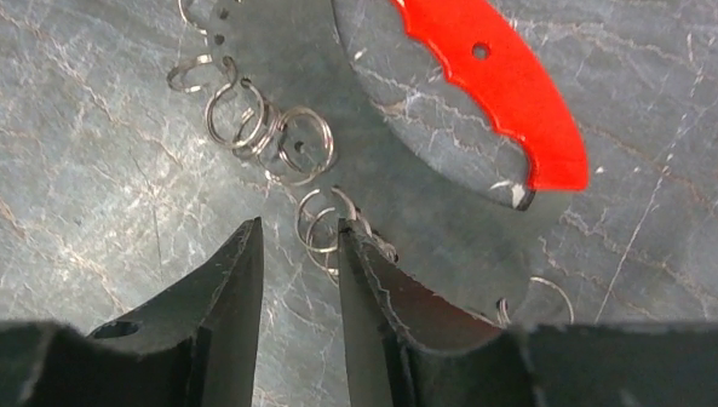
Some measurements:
> Need depth of point 257,403 from the camera. In millimeters, please. Digits only.
188
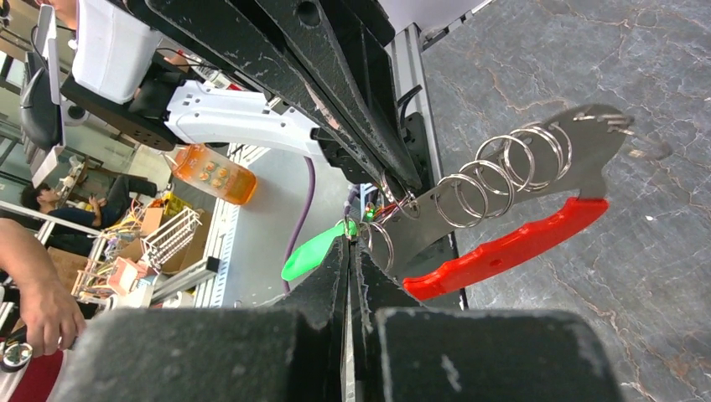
> Need depth of point 591,354 from the camera. In millimeters, please. Digits only.
31
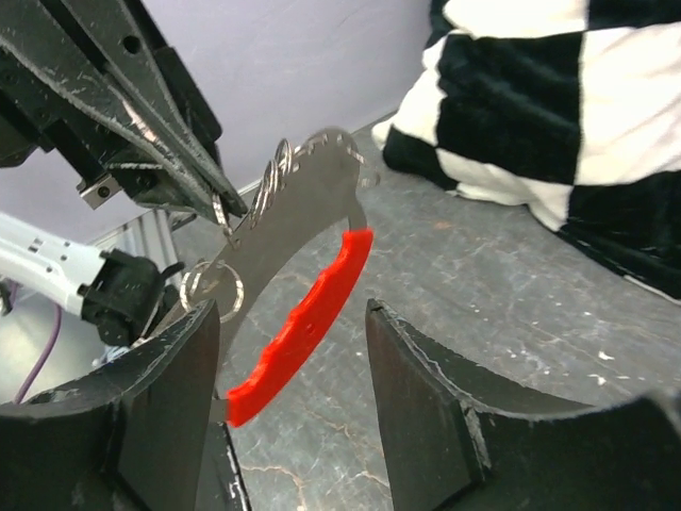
> Need depth of point 382,91 from the camera. In millimeters, please. Digits only.
843
